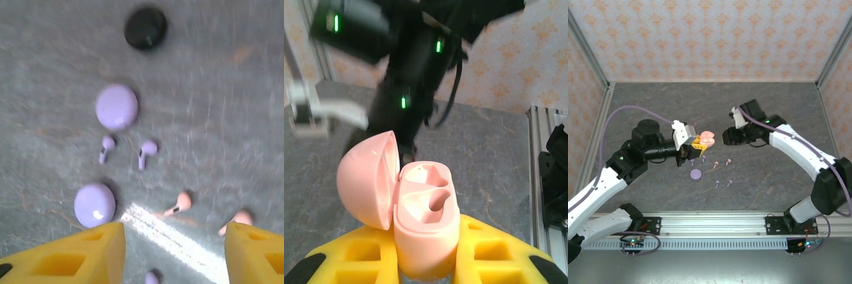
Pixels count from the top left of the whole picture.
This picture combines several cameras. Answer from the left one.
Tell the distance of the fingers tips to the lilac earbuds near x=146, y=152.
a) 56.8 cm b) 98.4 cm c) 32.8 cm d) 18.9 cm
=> d
